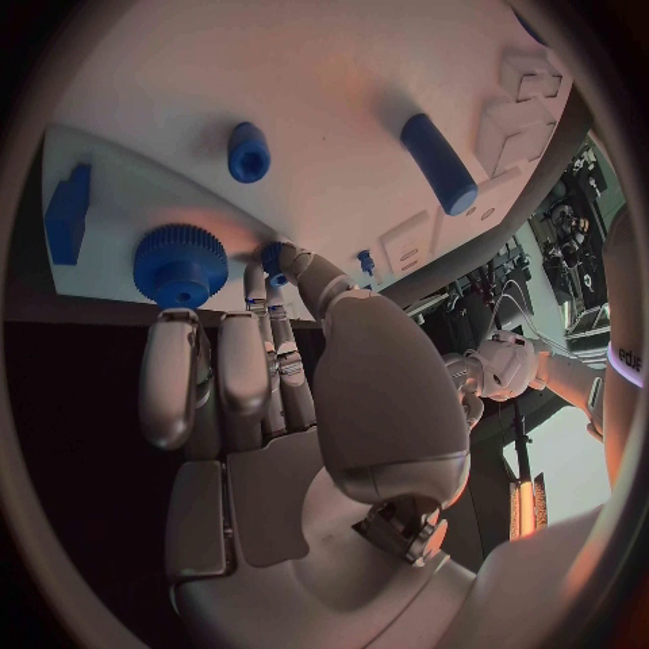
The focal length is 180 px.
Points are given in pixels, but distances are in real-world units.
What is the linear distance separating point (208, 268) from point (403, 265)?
0.223 m

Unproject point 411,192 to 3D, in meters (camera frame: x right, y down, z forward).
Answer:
(0.069, -0.079, 0.113)

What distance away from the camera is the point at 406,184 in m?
0.102

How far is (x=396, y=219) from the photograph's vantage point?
14.1cm

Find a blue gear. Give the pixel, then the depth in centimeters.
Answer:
(180,264), 7.9 centimeters

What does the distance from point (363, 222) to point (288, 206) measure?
0.220 ft

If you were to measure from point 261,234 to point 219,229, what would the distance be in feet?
0.090

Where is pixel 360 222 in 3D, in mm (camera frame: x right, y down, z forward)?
(31, -62, 129)

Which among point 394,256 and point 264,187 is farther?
point 394,256

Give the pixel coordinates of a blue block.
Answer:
(68,211)

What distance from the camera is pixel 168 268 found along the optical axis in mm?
76

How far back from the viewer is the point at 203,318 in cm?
18.2

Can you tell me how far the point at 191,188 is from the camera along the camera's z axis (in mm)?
61

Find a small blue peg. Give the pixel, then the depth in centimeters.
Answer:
(276, 258), 11.3 centimeters

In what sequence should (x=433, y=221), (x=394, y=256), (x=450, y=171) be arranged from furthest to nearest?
(x=394, y=256) > (x=433, y=221) > (x=450, y=171)

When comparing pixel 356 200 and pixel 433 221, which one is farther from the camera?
pixel 433 221

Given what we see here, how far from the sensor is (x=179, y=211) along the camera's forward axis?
0.220 feet

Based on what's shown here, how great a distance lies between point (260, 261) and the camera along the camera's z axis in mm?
126

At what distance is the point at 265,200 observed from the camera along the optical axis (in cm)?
7.7

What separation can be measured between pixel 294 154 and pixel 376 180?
0.177 ft
